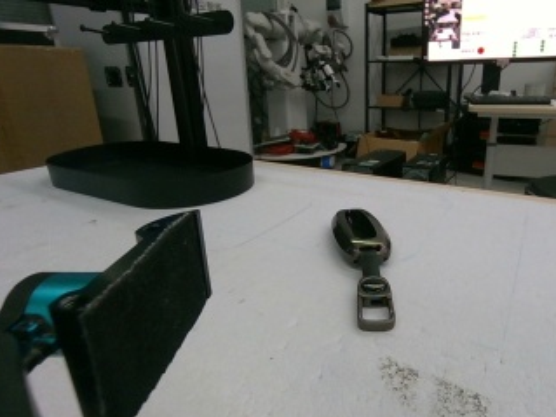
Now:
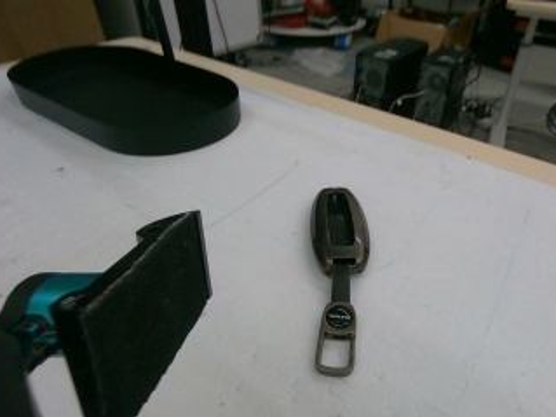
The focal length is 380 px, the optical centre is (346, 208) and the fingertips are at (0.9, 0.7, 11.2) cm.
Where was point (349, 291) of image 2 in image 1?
[378, 271]
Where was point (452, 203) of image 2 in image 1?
[456, 216]
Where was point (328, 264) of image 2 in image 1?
[356, 253]
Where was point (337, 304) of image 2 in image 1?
[369, 278]
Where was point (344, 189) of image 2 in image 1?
[359, 209]
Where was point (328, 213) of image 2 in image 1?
[348, 222]
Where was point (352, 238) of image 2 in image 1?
[375, 233]
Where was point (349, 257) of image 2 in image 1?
[374, 244]
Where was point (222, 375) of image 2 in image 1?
[268, 339]
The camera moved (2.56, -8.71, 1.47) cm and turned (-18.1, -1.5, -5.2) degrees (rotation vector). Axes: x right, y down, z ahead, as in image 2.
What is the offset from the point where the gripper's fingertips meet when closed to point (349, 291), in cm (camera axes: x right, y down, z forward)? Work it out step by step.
In image 1: (378, 271)
Lens distortion: small
Without the rotation = (378, 271) rotated by (18.1, 1.5, 5.2) degrees = (388, 153)
Disparity in y = 153 − 291 = -138 px
Pixels from centre = 153 − 208 = -55 px
Depth = (focal length × move down − pixels from centre × move ahead) ÷ disparity = (380 × (-8.71) − (-55) × 1.47) ÷ (-138) = (-3309.8 − (-80.85)) ÷ (-138) = -3228.95 ÷ (-138) = 23.4 cm
Right of the camera = (x − centre x) × depth ÷ focal length = (349 − 346) × 23.4 ÷ 380 = 0.2 cm
Down from the camera = (y − centre y) × depth ÷ focal length = (291 − 208) × 23.4 ÷ 380 = 5.1 cm
Offset = (right, down, depth) − fingertips = (0.2, 5.1, 23.4) − (0.9, 0.7, 11.2) = (-0.7, 4.4, 12.2) cm
Would the fingertips close on that exact spot? no
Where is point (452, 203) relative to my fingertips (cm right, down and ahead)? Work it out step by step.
In image 1: (456, 216)
Lens distortion: small
Without the rotation = (456, 216) rotated by (18.1, 1.5, 5.2) degrees = (476, 104)
Disparity in y = 104 − 203 = -99 px
Pixels from centre = 104 − 208 = -104 px
Depth = (focal length × move down − pixels from centre × move ahead) ÷ disparity = (380 × (-8.71) − (-104) × 1.47) ÷ (-99) = (-3309.8 − (-152.88)) ÷ (-99) = -3156.92 ÷ (-99) = 31.9 cm
Right of the camera = (x − centre x) × depth ÷ focal length = (452 − 346) × 31.9 ÷ 380 = 8.9 cm
Down from the camera = (y − centre y) × depth ÷ focal length = (203 − 208) × 31.9 ÷ 380 = -0.4 cm
Offset = (right, down, depth) − fingertips = (8.9, -0.4, 31.9) − (0.9, 0.7, 11.2) = (8.0, -1.1, 20.7) cm
Would the fingertips close on that exact spot? no
